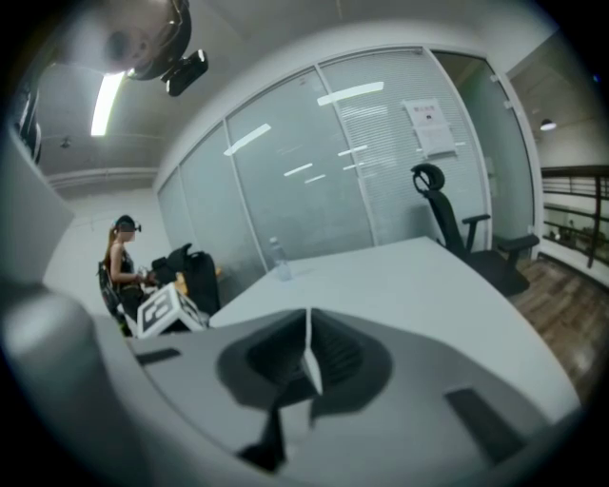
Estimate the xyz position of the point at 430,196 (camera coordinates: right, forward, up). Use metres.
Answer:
(0.614, 0.577, 0.221)

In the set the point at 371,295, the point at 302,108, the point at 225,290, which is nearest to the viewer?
the point at 371,295

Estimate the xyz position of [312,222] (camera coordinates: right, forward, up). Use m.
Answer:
(0.027, 1.187, 0.151)

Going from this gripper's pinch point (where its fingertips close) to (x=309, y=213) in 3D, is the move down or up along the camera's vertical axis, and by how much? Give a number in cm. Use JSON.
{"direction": "up", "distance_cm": 27.5}

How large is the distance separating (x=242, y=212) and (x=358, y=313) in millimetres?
1402

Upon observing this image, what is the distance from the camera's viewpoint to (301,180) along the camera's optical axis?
1.125 meters

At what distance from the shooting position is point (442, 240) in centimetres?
89.5

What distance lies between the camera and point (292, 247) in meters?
1.304

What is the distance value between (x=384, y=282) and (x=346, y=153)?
95.8 centimetres

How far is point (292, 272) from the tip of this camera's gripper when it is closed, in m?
0.731

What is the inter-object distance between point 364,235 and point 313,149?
80.1 cm

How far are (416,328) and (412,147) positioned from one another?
1.177 meters

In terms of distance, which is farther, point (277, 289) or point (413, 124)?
point (413, 124)

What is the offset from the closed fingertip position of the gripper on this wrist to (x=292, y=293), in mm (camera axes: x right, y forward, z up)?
(-64, 476, -175)

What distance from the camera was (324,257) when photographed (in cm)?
91.7

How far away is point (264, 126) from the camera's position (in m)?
1.083

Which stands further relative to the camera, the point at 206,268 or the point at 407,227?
the point at 407,227

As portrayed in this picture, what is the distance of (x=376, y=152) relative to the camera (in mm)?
905

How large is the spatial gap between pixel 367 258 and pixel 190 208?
2.244 m

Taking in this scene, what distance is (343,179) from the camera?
1.027 m

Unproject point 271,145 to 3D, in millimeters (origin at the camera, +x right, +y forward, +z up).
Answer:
(-337, 1114, 850)

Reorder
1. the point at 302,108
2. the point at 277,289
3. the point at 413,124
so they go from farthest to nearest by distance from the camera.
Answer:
the point at 302,108 > the point at 413,124 > the point at 277,289

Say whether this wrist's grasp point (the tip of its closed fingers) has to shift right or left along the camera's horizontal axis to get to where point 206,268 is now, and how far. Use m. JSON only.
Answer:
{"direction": "left", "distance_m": 0.563}

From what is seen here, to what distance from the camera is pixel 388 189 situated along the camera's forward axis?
0.949 meters

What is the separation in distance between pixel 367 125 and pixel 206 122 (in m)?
1.884

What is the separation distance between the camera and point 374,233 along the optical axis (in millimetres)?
1055

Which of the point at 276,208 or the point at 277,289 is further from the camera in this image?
the point at 276,208
